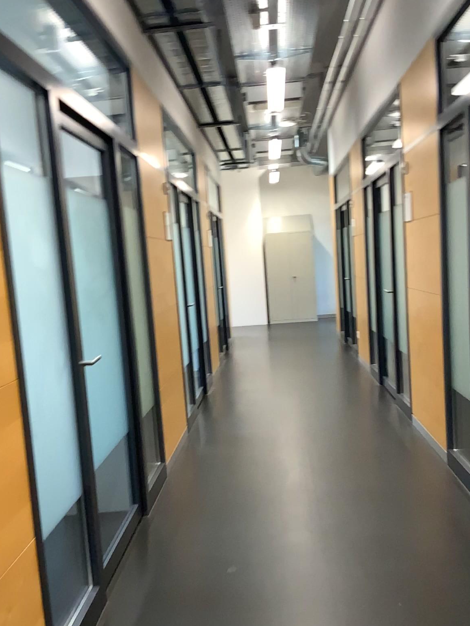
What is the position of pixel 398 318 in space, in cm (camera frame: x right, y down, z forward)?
(126, 4, 499)

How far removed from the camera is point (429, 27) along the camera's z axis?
3.74 meters

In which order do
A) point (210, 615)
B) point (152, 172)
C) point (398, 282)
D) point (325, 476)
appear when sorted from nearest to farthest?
1. point (210, 615)
2. point (325, 476)
3. point (152, 172)
4. point (398, 282)

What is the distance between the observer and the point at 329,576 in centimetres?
274

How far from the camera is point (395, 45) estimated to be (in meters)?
4.50

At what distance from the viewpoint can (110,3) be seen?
3.84 m

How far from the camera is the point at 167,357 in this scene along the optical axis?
432 cm

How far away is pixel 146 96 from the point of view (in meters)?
4.60

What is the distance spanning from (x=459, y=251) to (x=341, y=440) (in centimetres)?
187

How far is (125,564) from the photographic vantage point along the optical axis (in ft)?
9.72

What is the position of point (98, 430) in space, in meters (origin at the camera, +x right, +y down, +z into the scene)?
(-0.67, 0.58, 3.16)

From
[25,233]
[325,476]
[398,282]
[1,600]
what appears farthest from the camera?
[398,282]

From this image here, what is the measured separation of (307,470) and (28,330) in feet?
8.22

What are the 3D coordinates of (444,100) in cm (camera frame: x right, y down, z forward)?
(108, -109, 338)

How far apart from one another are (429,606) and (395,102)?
3.39 meters

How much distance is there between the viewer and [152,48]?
16.3 feet

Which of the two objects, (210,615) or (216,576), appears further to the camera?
(216,576)

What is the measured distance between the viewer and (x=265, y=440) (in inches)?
190

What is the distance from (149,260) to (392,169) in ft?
6.65

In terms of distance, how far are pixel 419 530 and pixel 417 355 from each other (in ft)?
5.35

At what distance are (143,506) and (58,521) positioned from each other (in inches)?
51.3

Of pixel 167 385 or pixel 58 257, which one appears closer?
pixel 58 257

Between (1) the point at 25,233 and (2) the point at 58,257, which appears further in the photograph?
(2) the point at 58,257
